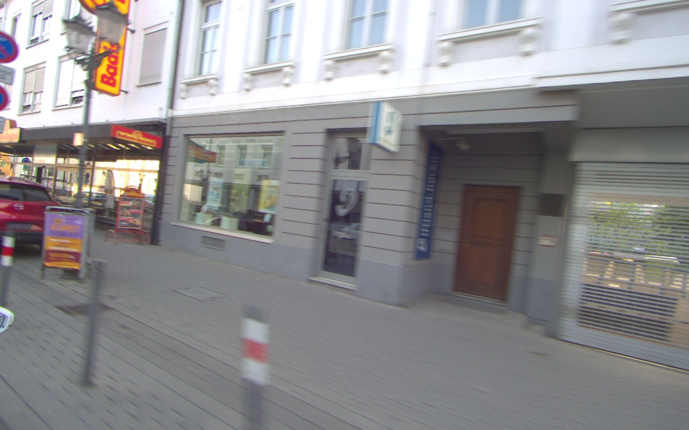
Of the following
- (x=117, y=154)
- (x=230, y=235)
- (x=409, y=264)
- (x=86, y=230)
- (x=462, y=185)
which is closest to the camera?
(x=86, y=230)

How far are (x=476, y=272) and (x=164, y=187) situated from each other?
9125mm

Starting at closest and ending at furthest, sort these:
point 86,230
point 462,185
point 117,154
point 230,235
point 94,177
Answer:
point 86,230 → point 462,185 → point 230,235 → point 94,177 → point 117,154

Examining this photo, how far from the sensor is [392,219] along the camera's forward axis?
678cm

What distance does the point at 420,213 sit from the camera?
7174 mm

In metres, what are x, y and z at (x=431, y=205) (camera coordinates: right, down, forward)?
(1.89, -0.41, 7.82)

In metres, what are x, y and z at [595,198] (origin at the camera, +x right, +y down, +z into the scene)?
(4.69, -0.47, 6.65)

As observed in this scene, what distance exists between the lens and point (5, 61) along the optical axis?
188 inches

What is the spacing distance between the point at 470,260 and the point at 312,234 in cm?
365

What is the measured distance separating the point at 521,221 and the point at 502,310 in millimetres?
1835

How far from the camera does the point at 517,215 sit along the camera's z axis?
7616 millimetres

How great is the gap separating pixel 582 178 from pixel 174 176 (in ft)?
34.1

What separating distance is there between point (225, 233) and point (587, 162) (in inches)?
327

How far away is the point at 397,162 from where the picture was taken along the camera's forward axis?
677cm

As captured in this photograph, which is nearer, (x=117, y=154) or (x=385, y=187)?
(x=385, y=187)

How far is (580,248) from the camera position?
22.3 feet

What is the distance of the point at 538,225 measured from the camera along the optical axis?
7250 mm

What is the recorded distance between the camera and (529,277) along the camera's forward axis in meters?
7.31

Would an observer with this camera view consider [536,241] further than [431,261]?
No

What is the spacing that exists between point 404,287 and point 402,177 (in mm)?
2027

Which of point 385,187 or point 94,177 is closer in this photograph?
point 385,187

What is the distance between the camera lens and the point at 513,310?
7.41 m

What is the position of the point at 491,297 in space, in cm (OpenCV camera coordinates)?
(320, 155, 780)
